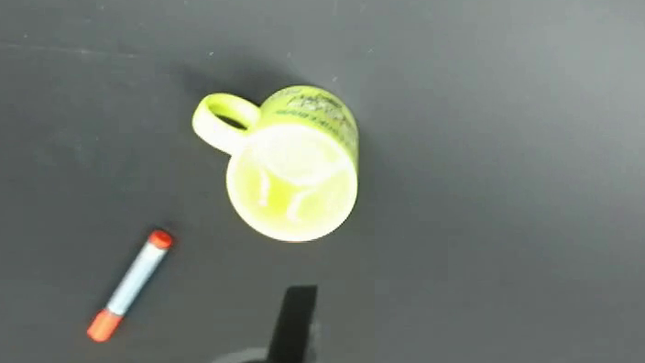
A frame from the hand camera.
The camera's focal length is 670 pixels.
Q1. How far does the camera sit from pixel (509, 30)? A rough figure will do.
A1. Pixel (509, 30) sits about 49 centimetres away.

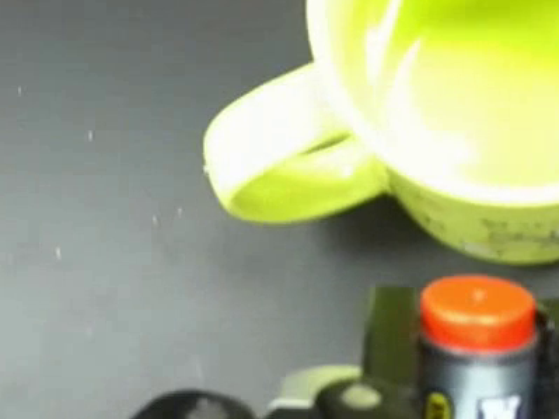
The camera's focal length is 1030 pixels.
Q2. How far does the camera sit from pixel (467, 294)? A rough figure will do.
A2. Pixel (467, 294) sits about 16 centimetres away.

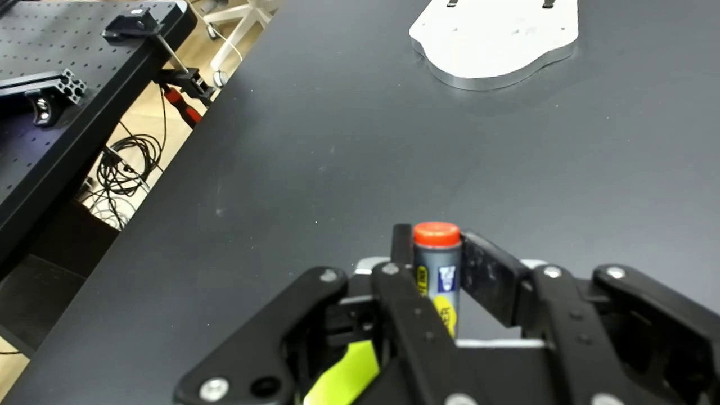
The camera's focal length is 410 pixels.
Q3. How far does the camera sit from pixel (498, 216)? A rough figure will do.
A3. Pixel (498, 216) sits about 37 centimetres away.

